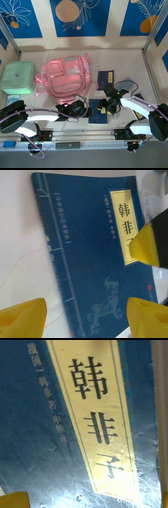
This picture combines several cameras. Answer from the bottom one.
Relative to the camera, point 132,343 sits at a depth of 65mm.
From where the picture was taken, the book at 8,411 is about 111mm away.
The distance from the camera to point 132,341 is 65mm.
Point 138,375 sits 69mm from the camera.
The camera depth at point 148,385 is 70mm.
Of point 8,487 and point 68,399, the one farther from the camera is point 8,487.
The photo places point 151,449 at a depth of 82mm.
